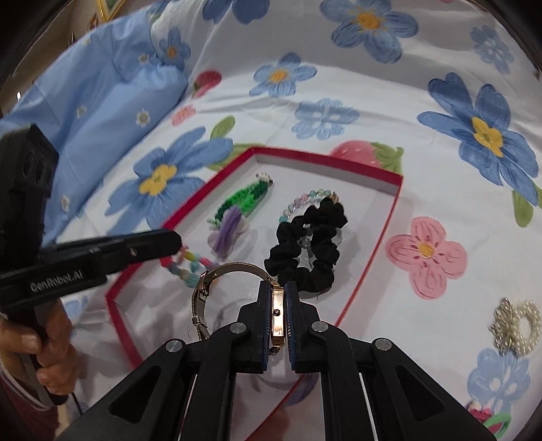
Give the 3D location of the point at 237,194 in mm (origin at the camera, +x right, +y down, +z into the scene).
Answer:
(-45, -45, 242)

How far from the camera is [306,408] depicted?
4.04 inches

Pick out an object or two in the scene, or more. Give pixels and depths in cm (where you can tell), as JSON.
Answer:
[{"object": "red-rimmed white tray", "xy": [351, 249], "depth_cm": 17.3}, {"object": "rose-gold mesh-band watch", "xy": [278, 305]}, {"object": "black scrunchie", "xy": [308, 247], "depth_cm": 16.7}, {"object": "flowered bedsheet", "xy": [390, 112], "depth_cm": 25.4}]

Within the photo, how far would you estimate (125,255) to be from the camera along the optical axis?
0.104 metres

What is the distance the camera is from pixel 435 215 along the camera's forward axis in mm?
164

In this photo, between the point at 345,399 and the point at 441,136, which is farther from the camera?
the point at 441,136

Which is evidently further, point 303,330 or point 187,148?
point 187,148

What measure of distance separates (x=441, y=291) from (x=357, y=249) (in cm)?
8.5

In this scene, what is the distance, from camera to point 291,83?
1.085 ft

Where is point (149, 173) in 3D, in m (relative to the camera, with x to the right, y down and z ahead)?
(-0.248, -0.116, 0.345)

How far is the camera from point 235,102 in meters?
0.381

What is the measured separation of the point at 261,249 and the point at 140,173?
340 millimetres

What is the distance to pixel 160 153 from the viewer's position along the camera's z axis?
0.374m

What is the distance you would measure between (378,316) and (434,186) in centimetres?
15.8

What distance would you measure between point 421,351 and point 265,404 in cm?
11.9

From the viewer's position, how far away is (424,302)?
127 mm

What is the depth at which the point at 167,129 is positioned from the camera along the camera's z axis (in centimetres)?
42.4

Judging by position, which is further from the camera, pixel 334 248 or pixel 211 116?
pixel 211 116
